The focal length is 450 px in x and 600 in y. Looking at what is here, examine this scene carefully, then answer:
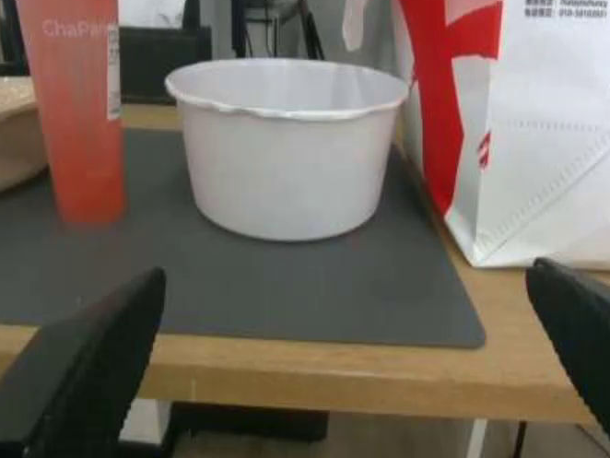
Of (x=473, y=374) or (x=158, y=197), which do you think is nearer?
(x=473, y=374)

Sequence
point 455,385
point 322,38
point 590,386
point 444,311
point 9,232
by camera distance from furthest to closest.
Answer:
point 322,38, point 9,232, point 444,311, point 455,385, point 590,386

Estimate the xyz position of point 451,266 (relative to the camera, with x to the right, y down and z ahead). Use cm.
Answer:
(12.4, 2.4, 37.7)

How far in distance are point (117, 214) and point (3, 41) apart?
1.873 feet

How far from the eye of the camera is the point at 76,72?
14.30 inches

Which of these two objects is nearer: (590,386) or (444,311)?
(590,386)

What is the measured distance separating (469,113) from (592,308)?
0.946ft

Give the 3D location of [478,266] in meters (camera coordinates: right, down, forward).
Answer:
(0.149, 0.024, 0.381)

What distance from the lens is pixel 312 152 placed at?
35.9 centimetres

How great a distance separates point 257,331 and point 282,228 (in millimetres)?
104

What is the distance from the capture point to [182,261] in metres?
0.368

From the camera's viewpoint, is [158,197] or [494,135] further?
[158,197]

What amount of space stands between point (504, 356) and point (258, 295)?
173mm

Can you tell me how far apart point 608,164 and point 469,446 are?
3.100 feet

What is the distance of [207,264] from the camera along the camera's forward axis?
14.48 inches

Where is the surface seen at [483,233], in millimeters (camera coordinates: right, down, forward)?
(148, 3, 370)

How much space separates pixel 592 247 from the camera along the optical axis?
36.9 centimetres

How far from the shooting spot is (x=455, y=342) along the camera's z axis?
29.9 centimetres

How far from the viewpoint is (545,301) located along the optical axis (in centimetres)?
11.4

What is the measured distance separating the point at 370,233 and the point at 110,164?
9.62 inches

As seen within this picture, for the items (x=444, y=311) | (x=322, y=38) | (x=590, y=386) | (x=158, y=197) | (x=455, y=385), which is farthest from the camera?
(x=322, y=38)

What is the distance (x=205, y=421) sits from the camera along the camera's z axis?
140.6cm

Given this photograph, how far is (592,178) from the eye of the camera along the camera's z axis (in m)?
0.353
